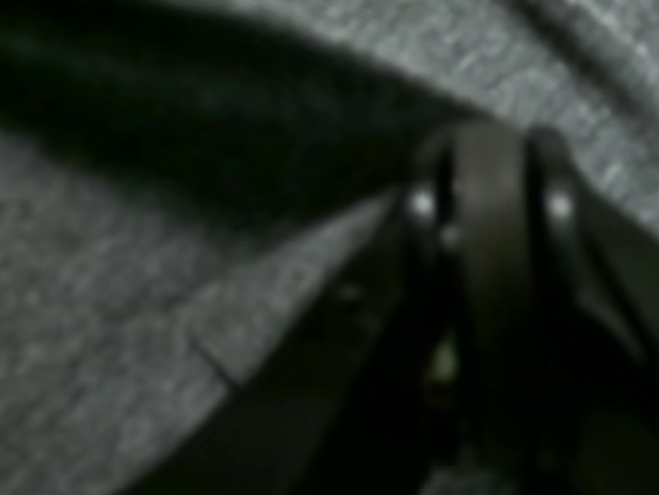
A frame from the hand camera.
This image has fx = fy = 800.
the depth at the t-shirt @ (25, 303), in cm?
17.6

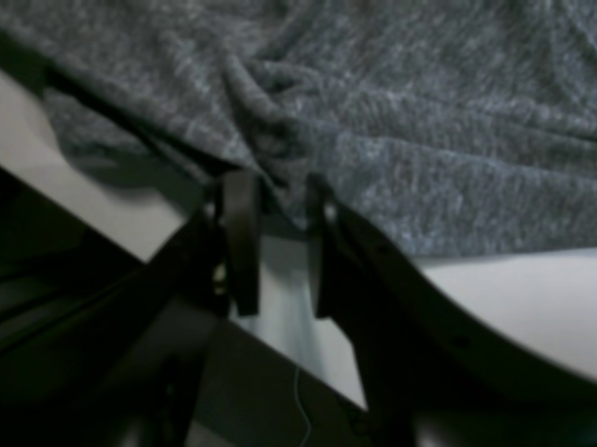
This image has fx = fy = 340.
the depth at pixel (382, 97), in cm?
13.3

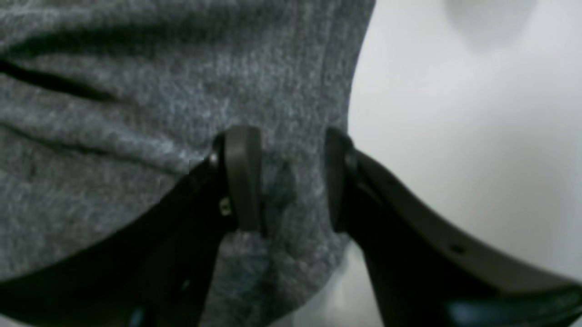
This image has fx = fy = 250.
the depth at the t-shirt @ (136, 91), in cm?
10.3

